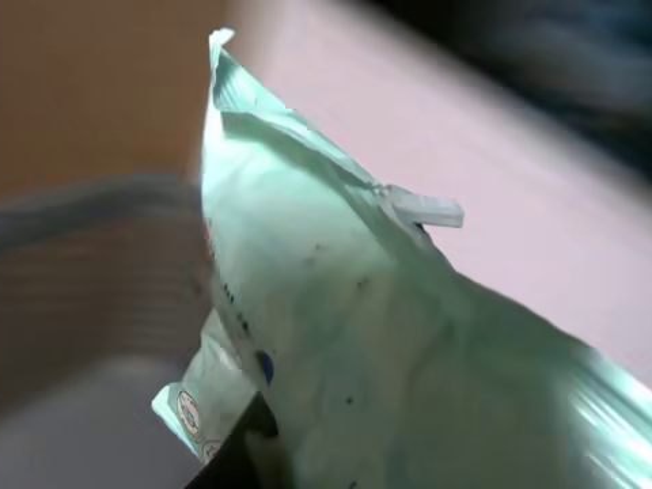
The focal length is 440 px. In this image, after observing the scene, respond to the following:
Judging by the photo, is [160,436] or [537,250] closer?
[160,436]

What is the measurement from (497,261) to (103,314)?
457mm

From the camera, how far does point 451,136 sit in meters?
0.535

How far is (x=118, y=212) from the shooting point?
1.083 feet

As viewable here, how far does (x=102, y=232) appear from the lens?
33.1 cm

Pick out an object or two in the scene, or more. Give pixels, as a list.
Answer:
- pale green translucent plastic pouch [389, 355]

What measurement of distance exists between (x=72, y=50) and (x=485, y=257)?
51.9cm

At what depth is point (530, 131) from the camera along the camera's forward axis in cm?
48.7

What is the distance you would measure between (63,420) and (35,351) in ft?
0.332

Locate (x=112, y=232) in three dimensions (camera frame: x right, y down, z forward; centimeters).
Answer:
(-16.8, -0.9, 33.8)

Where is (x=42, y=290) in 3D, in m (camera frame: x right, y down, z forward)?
(-0.216, 0.035, 0.326)

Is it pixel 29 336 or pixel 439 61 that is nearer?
pixel 29 336

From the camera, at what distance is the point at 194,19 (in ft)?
1.646

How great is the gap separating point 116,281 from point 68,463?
0.603 ft

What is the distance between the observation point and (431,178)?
572 millimetres

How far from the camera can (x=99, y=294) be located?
378 millimetres

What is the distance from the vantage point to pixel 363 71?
0.565 m
